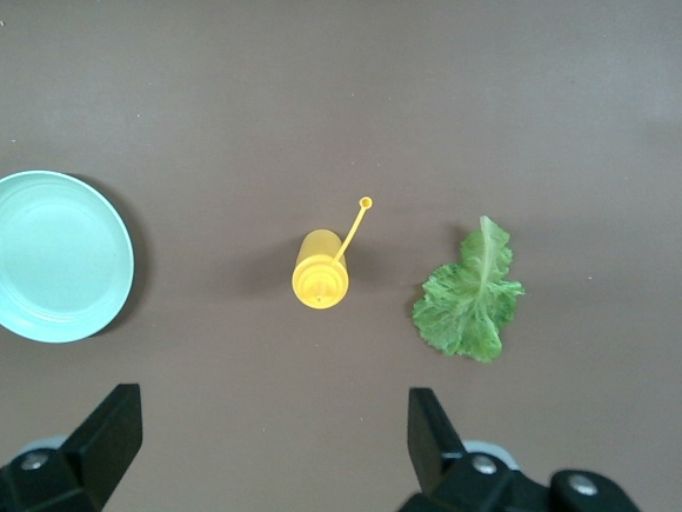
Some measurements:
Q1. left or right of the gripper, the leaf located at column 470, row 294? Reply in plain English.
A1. Relative to my fingers, the leaf located at column 470, row 294 is on my right.

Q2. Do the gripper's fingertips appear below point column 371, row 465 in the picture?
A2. No.

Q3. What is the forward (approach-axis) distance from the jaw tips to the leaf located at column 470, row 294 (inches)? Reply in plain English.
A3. Projected onto the approach axis, the distance from the fingertips to the leaf located at column 470, row 294 comes to 13.3 inches.

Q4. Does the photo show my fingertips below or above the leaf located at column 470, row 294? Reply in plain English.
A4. The fingertips appear below the leaf located at column 470, row 294 in the photo.

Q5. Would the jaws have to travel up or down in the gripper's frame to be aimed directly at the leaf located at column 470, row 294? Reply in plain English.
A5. To aim directly at the leaf located at column 470, row 294, the end effector must shift, in its own frame, down.

